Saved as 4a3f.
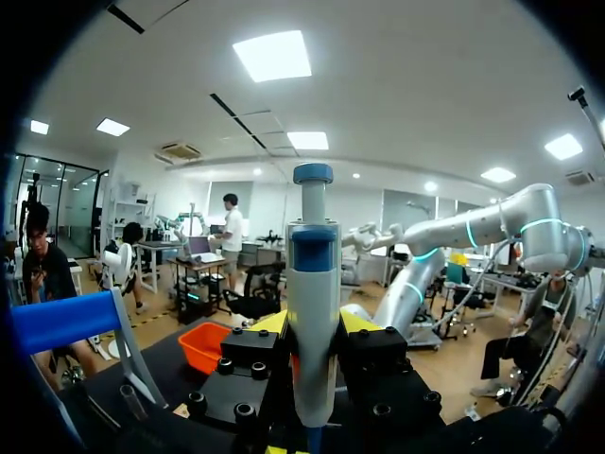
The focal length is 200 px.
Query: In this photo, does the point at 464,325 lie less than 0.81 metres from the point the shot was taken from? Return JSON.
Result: {"result": false}
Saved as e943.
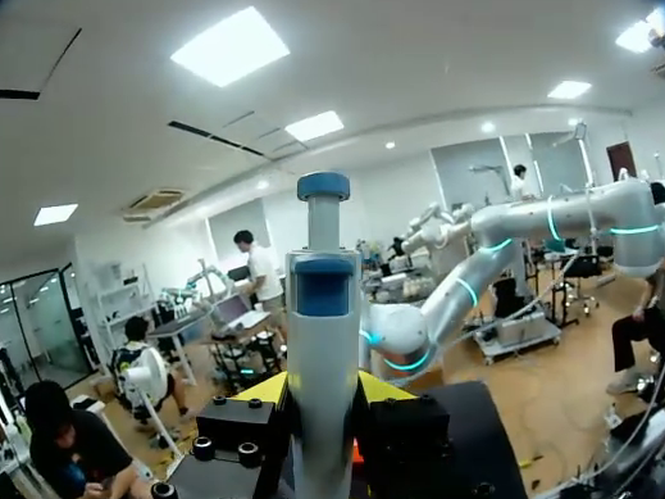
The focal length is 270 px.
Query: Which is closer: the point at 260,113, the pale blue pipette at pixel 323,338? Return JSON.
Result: {"result": "pale blue pipette at pixel 323,338"}
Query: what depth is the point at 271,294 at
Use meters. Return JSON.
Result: {"result_m": 3.11}
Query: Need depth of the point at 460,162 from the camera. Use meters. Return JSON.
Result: {"result_m": 4.81}
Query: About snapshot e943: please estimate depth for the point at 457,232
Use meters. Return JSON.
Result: {"result_m": 1.70}
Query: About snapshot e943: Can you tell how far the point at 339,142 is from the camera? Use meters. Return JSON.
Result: {"result_m": 3.70}
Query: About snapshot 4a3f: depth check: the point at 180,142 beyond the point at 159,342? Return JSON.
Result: {"result": true}
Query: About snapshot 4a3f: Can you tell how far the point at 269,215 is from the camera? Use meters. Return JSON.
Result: {"result_m": 5.35}
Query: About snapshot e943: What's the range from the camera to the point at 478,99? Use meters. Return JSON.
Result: {"result_m": 2.86}
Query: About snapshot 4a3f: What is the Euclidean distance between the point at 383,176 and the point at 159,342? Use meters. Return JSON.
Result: {"result_m": 4.43}
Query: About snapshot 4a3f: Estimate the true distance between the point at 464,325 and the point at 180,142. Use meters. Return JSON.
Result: {"result_m": 5.57}
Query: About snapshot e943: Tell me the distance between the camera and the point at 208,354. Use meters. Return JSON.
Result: {"result_m": 3.68}
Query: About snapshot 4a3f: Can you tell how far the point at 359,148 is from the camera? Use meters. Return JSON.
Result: {"result_m": 3.08}
